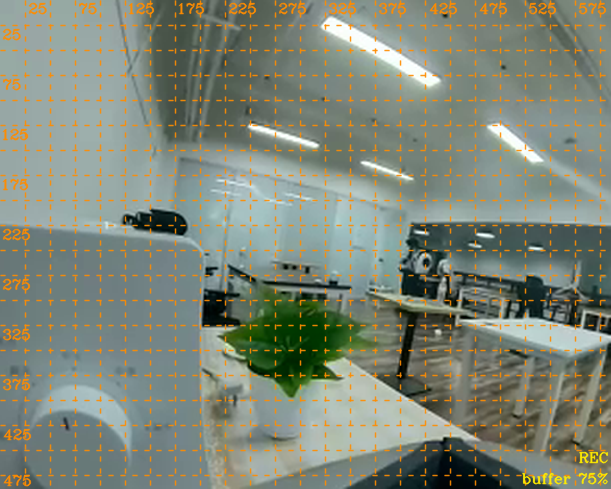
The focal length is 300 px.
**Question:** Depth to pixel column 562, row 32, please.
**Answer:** 6 feet

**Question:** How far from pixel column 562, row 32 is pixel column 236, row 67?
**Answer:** 15 feet

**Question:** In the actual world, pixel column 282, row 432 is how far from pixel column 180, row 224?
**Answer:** 7 feet

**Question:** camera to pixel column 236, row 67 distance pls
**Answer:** 16 feet

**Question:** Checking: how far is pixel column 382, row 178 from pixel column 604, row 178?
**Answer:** 13 feet

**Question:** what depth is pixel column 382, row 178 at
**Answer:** 20 feet

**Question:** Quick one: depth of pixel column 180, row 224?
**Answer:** 8 feet

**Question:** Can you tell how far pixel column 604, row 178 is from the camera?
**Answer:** 10 feet

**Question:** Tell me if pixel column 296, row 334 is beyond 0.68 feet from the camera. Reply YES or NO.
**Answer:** YES

